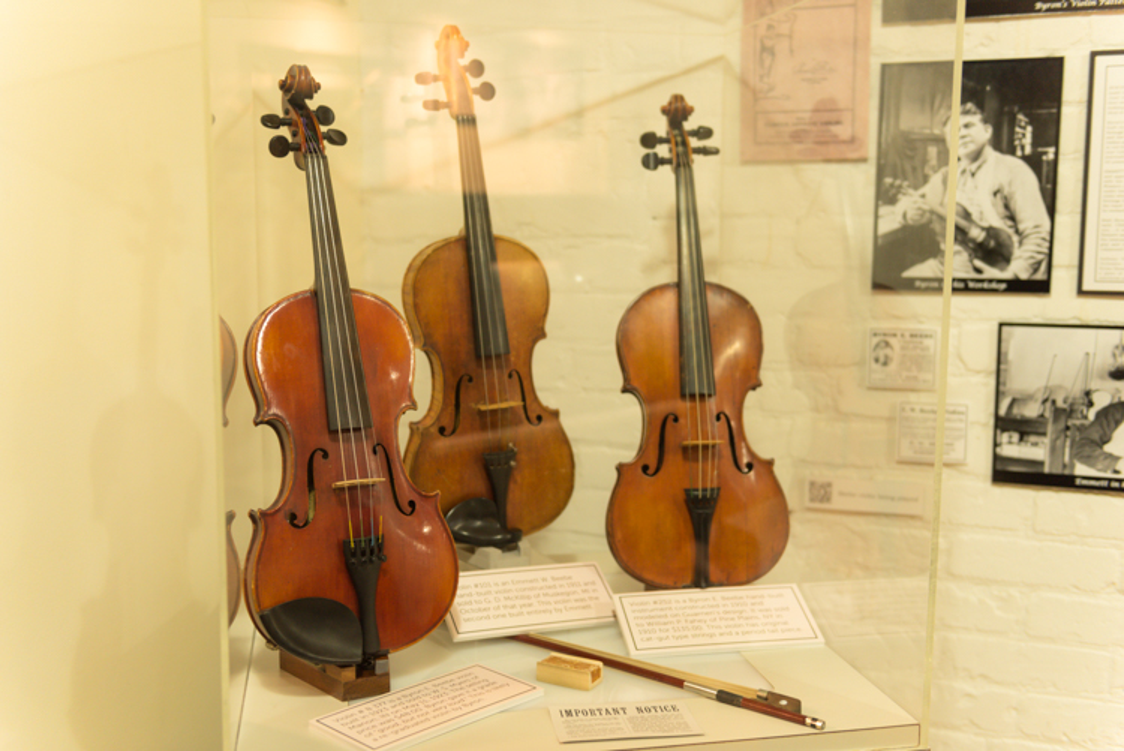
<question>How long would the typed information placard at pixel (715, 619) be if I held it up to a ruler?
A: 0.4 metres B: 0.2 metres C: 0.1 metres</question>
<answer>B</answer>
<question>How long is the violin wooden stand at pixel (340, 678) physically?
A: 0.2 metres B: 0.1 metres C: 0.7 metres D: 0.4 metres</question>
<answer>B</answer>
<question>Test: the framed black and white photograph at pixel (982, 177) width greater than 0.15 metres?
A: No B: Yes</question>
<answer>B</answer>
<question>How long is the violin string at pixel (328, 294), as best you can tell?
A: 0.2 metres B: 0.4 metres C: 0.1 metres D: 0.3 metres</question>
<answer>B</answer>
